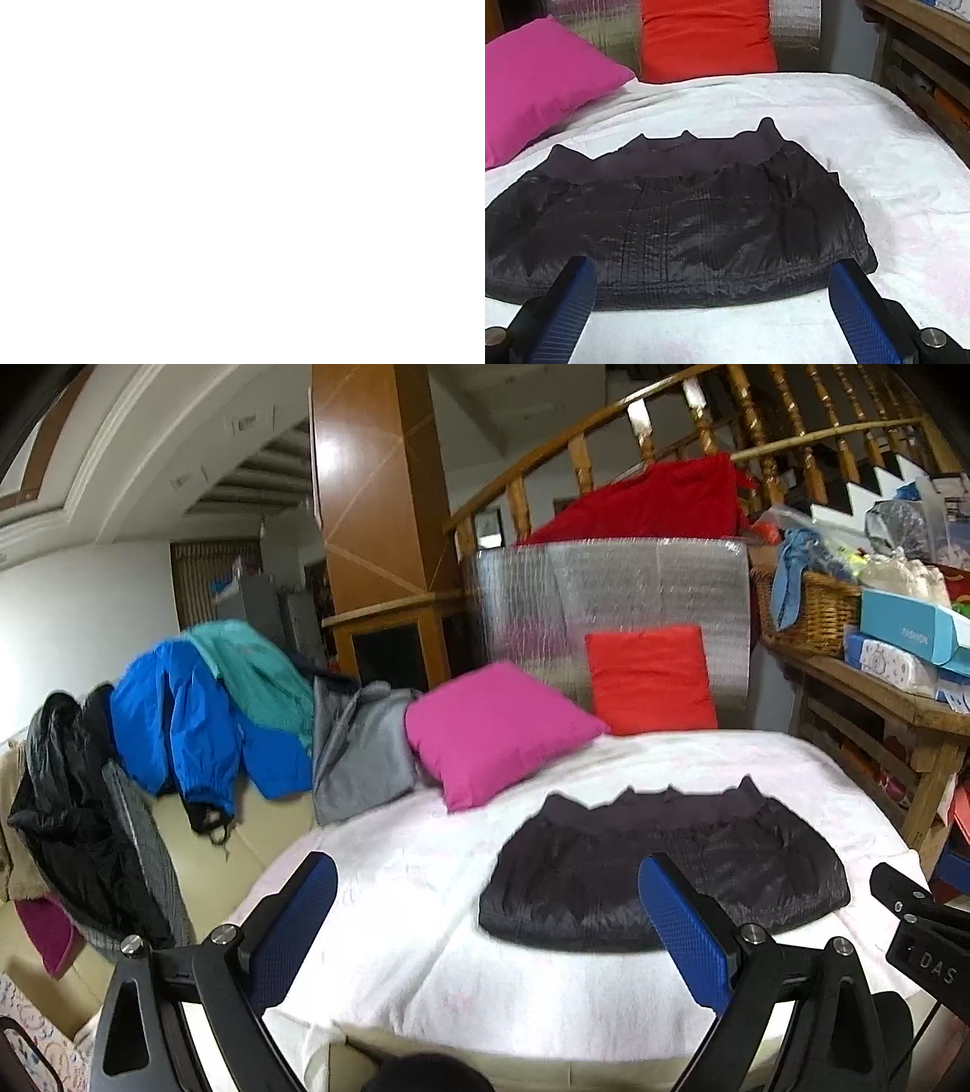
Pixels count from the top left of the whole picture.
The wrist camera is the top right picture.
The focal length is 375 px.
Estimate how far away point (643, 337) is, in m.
0.387
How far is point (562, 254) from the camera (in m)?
0.403
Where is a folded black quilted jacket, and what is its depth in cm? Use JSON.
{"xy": [666, 229], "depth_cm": 42.8}
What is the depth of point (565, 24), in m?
1.221
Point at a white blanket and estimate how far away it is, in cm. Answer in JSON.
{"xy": [916, 193], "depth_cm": 54.3}
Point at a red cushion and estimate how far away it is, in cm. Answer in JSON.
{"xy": [706, 22], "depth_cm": 107.2}
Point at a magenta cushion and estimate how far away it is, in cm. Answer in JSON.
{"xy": [527, 89], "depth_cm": 72.4}
